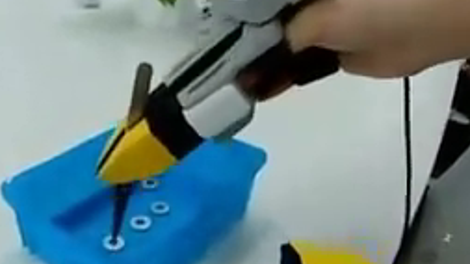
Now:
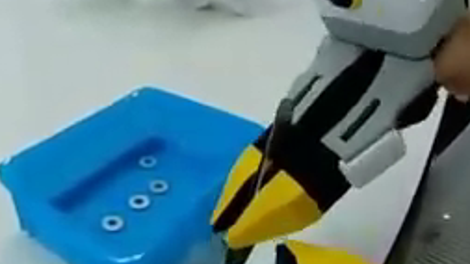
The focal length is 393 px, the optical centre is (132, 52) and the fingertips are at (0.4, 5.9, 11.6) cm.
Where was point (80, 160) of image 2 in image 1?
[84, 181]
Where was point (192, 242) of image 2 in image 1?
[193, 262]
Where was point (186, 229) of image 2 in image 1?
[187, 249]
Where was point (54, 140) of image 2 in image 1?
[58, 160]
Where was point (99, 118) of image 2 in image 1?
[102, 139]
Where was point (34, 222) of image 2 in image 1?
[35, 239]
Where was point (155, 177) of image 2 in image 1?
[156, 198]
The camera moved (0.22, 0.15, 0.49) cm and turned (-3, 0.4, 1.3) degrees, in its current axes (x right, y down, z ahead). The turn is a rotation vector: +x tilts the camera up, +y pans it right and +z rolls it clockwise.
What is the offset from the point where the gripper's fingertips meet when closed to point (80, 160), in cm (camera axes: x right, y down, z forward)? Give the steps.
Match in image 1: (84, 181)
Lens distortion: small
Without the rotation = (84, 181) rotated by (3, -0.4, -1.3) degrees = (85, 160)
Shift in x = 85 - 80 = 5 px, too small to triangulate
Depth ≈ 29.7 cm
Right of the camera ≈ -4.0 cm
Down from the camera ≈ 8.4 cm
Offset = (right, down, depth) - fingertips = (-4.0, 8.4, 29.7) - (0.4, 5.9, 11.6) = (-4.4, 2.5, 18.1) cm
Between the fingers? no
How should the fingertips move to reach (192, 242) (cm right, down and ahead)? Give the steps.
Match in image 1: (193, 262)
Lens distortion: too large to triangulate
Depth ≈ 24.3 cm
Right of the camera ≈ 4.1 cm
Down from the camera ≈ 12.9 cm
Offset = (right, down, depth) - fingertips = (4.1, 12.9, 24.3) - (0.4, 5.9, 11.6) = (3.7, 7.0, 12.7) cm
Between the fingers? no
